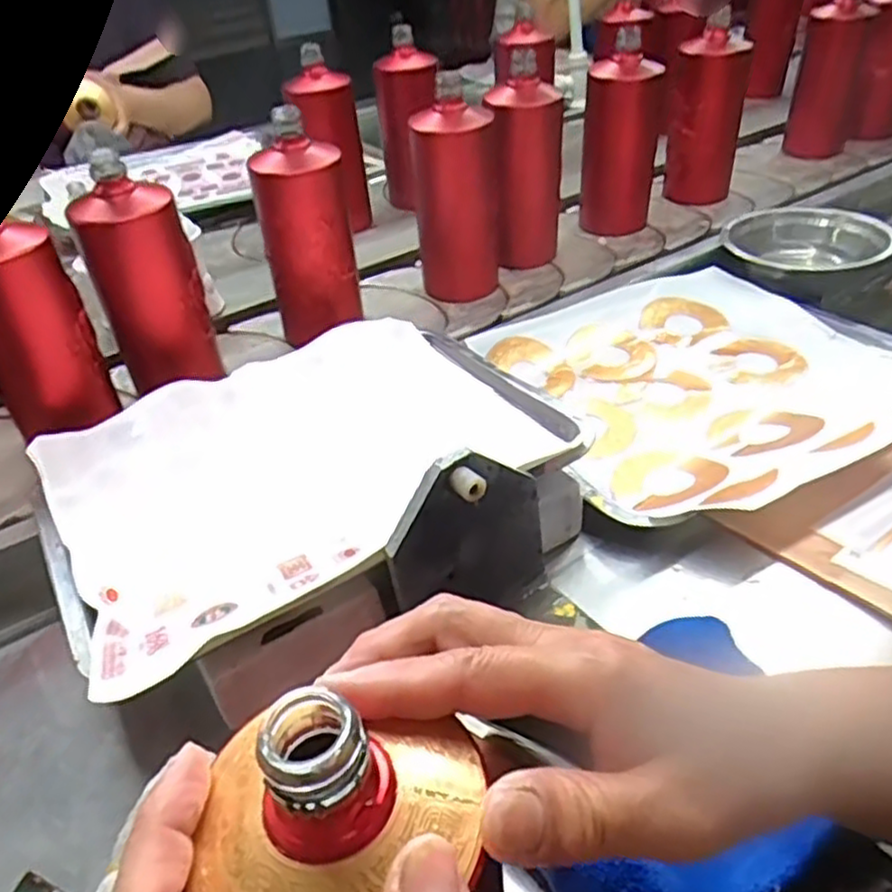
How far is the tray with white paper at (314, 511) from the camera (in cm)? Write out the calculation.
Edge pixels: (82, 673), (575, 425)
Actual size ≈ 38.7 cm
Apparent size = √((575 − 82)² + (673 − 425)²) = 552 px
Focal length ≈ 730 px
Depth = focal length × actual size ÷ apparent size = 730 × 38.7 ÷ 552 = 51.2 cm
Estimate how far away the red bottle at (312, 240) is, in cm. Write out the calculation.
Edge pixels: (284, 103), (329, 330)
Actual size ≈ 21.8 cm
Apparent size = √((329 − 284)² + (330 − 103)²) = 231 px
Depth = focal length × actual size ÷ apparent size = 730 × 21.8 ÷ 231 = 68.9 cm
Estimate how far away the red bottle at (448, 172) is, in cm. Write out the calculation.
Edge pixels: (449, 70), (458, 303)
Actual size ≈ 23.9 cm
Apparent size = √((458 − 449)² + (303 − 70)²) = 233 px
Depth = focal length × actual size ÷ apparent size = 730 × 23.9 ÷ 233 = 74.9 cm
